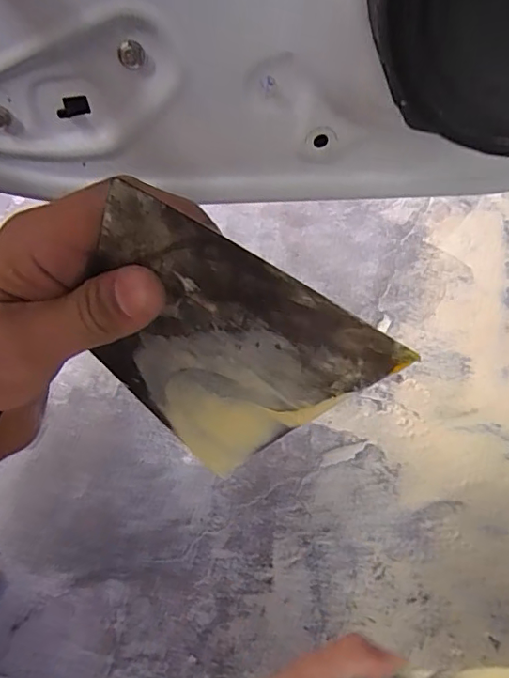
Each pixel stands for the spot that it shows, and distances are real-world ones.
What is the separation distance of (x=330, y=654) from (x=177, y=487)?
0.35 meters

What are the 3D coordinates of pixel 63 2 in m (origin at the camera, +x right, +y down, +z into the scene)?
(-0.085, -0.150, 0.237)

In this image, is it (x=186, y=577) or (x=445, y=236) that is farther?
(x=445, y=236)

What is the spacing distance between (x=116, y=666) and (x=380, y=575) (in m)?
0.28

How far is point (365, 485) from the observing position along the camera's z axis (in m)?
0.62

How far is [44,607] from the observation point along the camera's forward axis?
1.839ft

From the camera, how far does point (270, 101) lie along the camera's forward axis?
285 millimetres

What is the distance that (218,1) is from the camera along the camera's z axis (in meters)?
0.24

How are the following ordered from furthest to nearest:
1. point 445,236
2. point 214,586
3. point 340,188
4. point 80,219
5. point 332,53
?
point 445,236 > point 214,586 > point 340,188 > point 332,53 > point 80,219

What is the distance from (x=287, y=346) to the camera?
0.17m

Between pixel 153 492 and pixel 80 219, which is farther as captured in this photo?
pixel 153 492

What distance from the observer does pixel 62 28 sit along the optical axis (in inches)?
9.70

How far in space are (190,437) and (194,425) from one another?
1.0cm

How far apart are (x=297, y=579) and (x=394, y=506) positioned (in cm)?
13.9

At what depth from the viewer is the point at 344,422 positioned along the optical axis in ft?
2.22

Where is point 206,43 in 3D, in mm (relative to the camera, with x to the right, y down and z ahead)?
(-24, -144, 259)

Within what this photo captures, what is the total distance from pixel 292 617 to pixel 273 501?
0.397ft

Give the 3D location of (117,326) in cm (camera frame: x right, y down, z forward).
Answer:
(-4.9, -0.5, 19.0)

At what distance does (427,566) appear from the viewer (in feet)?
1.87

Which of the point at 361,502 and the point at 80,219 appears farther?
the point at 361,502

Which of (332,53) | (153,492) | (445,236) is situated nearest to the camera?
(332,53)

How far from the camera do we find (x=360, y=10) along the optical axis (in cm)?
22.8

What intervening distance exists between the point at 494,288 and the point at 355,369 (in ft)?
2.36
